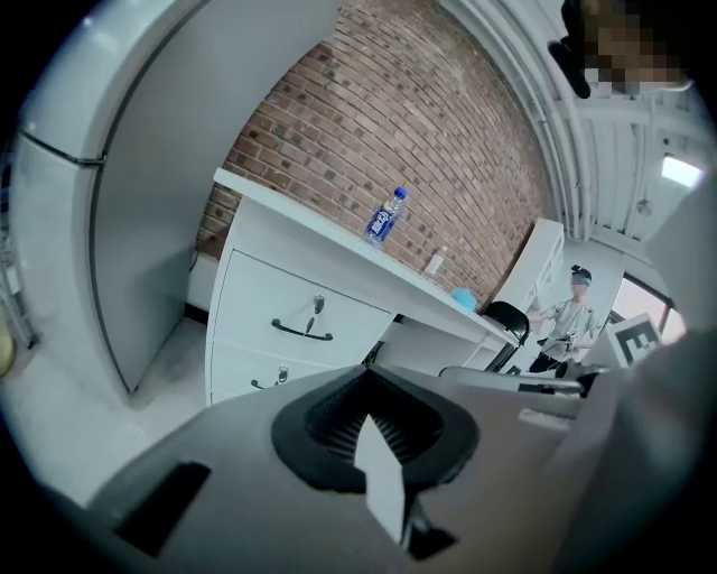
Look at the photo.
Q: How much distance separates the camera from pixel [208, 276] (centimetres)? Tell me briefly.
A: The scene depth at pixel [208, 276] is 60.2 cm.
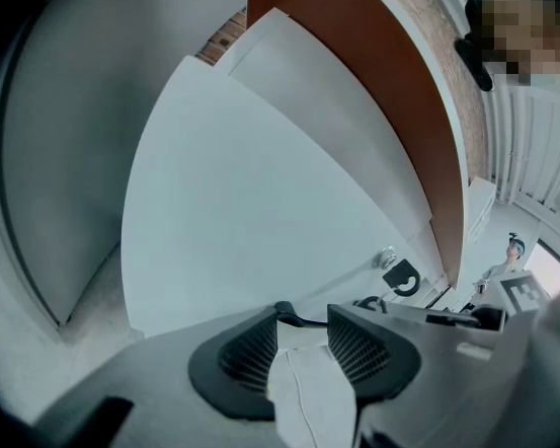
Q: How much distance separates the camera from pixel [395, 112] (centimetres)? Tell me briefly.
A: The scene depth at pixel [395, 112] is 8.7 cm.
